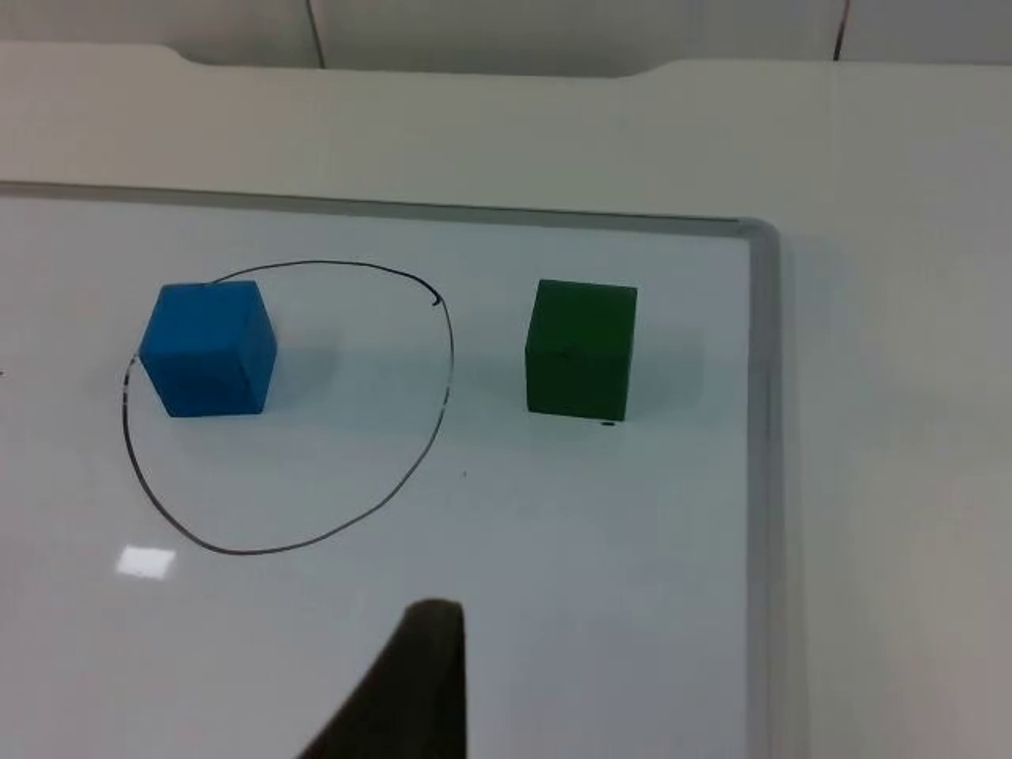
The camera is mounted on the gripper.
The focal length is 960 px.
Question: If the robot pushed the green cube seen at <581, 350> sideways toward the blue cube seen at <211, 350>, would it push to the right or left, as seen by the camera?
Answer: Left

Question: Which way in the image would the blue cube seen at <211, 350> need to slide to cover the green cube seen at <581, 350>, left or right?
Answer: Right

